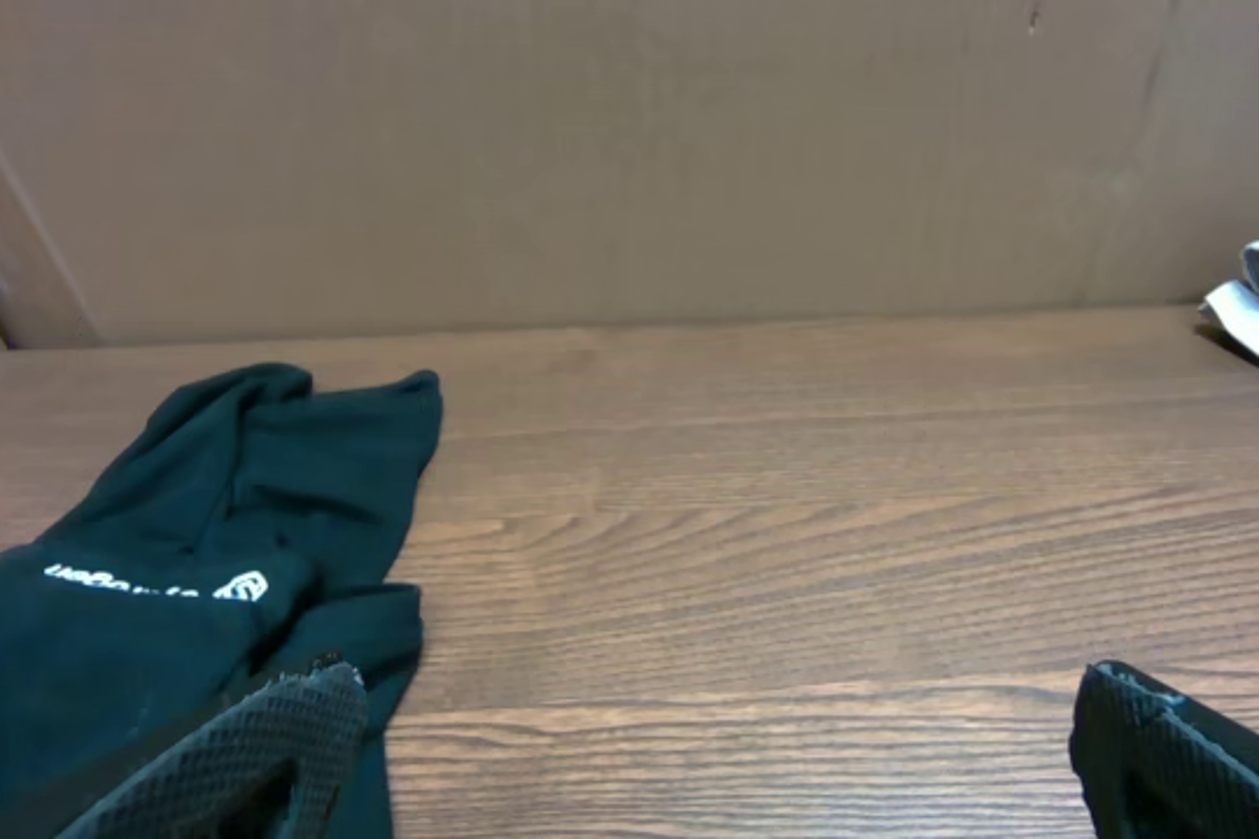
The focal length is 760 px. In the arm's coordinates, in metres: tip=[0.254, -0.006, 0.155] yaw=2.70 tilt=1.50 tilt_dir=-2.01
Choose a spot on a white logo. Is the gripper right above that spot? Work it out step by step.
White logo: pixel (245, 586)
Going straight down, the gripper lands: below the image
Gap right in the image ≈ -0.184 m
Gap up in the image ≈ 0.155 m
Image right, in the arm's axes = (cos(yaw), sin(yaw)) = (cos(2.70), sin(2.70)) = (-0.904, 0.427)
Image up, in the arm's axes = (-sin(yaw), cos(yaw)) = (-0.427, -0.904)
Move = gap right · image right + gap up · image up = -0.184 · (-0.904, 0.427) + 0.155 · (-0.427, -0.904) = (0.100, -0.219) m
Target = tip + move = (0.254, -0.006) + (0.100, -0.219) = (0.354, -0.225) m
Length of the move = √(0.100² + (-0.219)²) = 0.241 m
Lined up (within 0.02 m)? 0.241 ≥ 0.02, so no
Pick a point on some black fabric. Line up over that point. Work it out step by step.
Black fabric: pixel (257, 488)
Going straight down, the gripper lands: below the image
Gap right in the image ≈ -0.234 m
Gap up in the image ≈ 0.248 m
Image right, in the arm's axes = (cos(yaw), sin(yaw)) = (cos(2.70), sin(2.70)) = (-0.904, 0.427)
Image up, in the arm's axes = (-sin(yaw), cos(yaw)) = (-0.427, -0.904)
Move = gap right · image right + gap up · image up = -0.234 · (-0.904, 0.427) + 0.248 · (-0.427, -0.904) = (0.106, -0.324) m
Target = tip + move = (0.254, -0.006) + (0.106, -0.324) = (0.360, -0.330) m
Length of the move = √(0.106² + (-0.324)²) = 0.341 m
Lined up before moving (within 0.02 m)? 0.341 ≥ 0.02, so no
